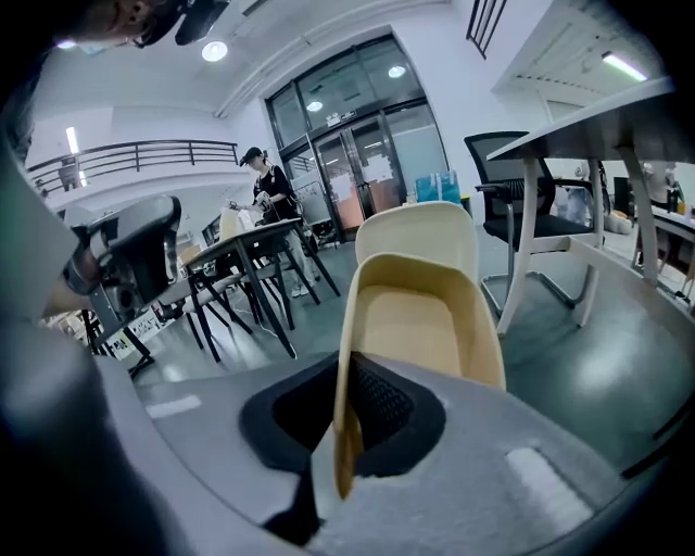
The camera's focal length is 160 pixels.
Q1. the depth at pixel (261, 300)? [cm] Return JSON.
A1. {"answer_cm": 81.6}

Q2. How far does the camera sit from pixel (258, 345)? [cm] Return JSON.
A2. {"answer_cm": 108.7}

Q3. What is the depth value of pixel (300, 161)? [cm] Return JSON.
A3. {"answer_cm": 337.2}

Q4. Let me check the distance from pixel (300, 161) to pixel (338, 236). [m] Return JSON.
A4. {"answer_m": 2.027}

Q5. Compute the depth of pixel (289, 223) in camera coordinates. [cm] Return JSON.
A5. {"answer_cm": 104.6}

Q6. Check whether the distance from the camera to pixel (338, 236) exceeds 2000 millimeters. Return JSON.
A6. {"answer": true}

